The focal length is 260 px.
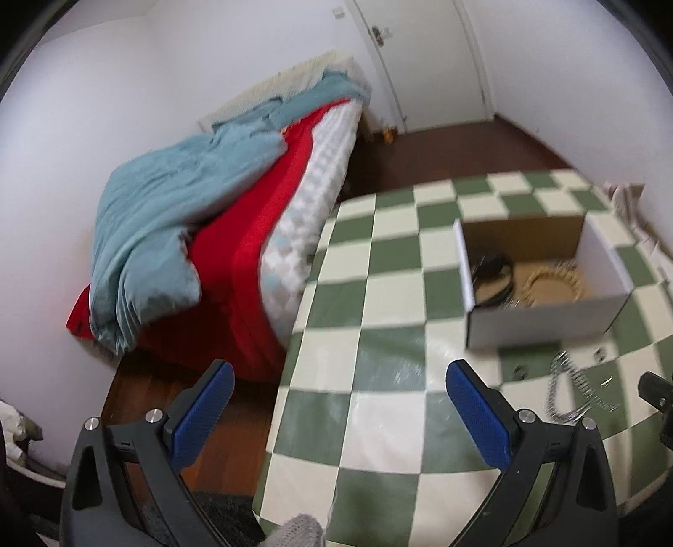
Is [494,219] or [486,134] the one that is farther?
[486,134]

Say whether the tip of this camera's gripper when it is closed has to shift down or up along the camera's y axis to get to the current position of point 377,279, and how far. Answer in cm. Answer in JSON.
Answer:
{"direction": "up", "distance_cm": 4.3}

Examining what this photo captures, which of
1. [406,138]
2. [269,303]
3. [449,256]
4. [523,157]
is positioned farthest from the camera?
[406,138]

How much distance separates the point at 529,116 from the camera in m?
1.089

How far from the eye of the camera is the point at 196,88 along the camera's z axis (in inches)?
66.09

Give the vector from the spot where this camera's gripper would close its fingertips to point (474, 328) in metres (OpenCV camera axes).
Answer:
(0.120, 0.004, 0.072)

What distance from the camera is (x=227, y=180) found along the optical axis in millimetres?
626

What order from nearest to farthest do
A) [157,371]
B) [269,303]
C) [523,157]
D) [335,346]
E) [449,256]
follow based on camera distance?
[335,346] < [449,256] < [269,303] < [157,371] < [523,157]

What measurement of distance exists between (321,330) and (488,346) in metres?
0.198

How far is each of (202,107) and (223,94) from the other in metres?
0.286

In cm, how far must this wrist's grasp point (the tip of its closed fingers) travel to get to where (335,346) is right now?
17.1

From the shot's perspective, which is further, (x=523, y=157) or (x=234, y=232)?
(x=523, y=157)

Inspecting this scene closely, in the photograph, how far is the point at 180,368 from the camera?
102.2 cm

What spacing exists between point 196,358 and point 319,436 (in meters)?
0.553

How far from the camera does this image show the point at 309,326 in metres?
0.333

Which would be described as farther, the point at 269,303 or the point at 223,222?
the point at 223,222

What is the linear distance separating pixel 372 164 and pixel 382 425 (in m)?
1.806

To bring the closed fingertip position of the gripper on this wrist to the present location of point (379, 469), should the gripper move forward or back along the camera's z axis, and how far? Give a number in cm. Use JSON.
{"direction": "forward", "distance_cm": 5.7}

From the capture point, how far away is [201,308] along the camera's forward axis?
474 millimetres

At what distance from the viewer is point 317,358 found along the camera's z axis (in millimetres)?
296

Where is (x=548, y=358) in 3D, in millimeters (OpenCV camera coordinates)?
(209, 73, 186)

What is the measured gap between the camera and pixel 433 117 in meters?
1.815

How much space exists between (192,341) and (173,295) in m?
0.222

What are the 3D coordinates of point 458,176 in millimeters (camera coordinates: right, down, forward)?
(672, -611, 1243)

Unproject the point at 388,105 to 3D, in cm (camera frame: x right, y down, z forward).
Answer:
(42.9, -154.7, 180.7)

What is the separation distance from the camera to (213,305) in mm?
461

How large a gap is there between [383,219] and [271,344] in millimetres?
306
